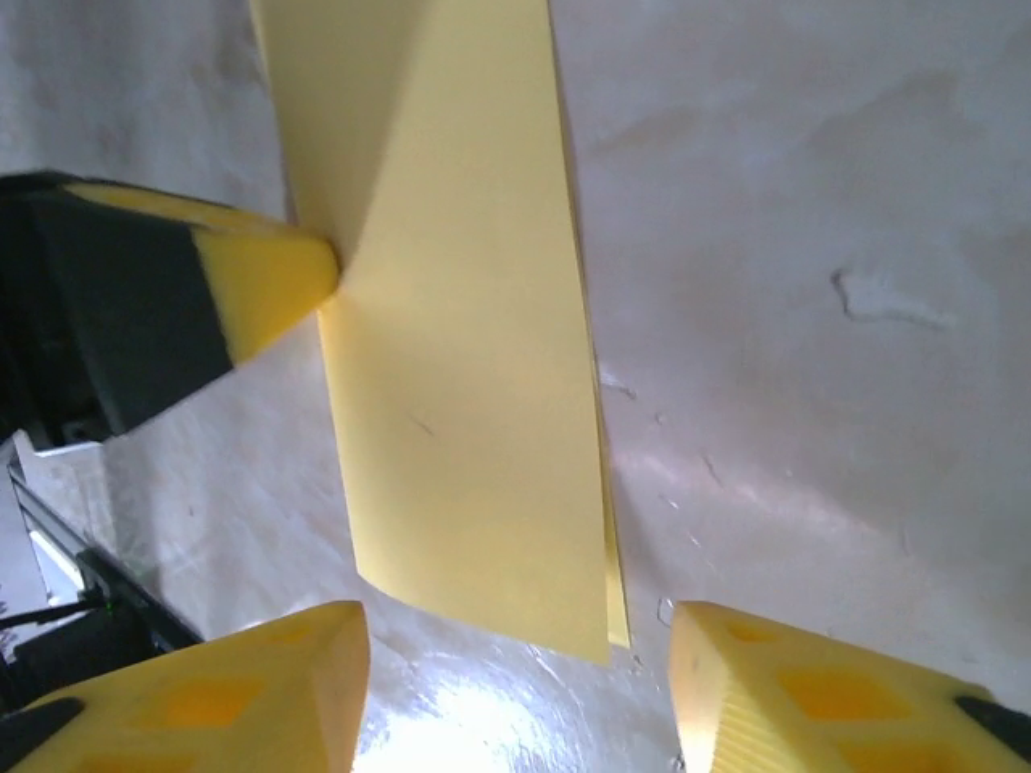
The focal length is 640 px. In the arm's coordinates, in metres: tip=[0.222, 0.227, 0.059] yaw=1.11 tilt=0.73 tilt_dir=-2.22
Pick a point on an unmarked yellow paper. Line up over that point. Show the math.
Unmarked yellow paper: pixel (416, 105)
Where the gripper would land: (680, 507)
Error right in the image ~ -0.072 m
Error up in the image ~ 0.080 m
Image right, in the arm's axes = (cos(yaw), sin(yaw)) = (cos(1.11), sin(1.11)) = (0.445, 0.896)
Image up, in the arm's axes = (-sin(yaw), cos(yaw)) = (-0.896, 0.445)
Move = error right * image right + error up * image up = -0.072 * (0.445, 0.896) + 0.080 * (-0.896, 0.445) = (-0.104, -0.029) m
Goal = tip + move = (0.222, 0.227) + (-0.104, -0.029) = (0.118, 0.198) m
Length of the move = sqrt((-0.104)**2 + (-0.029)**2) = 0.108 m
Lined up before the move (within 0.02 m)? 0.108 >= 0.02, so no
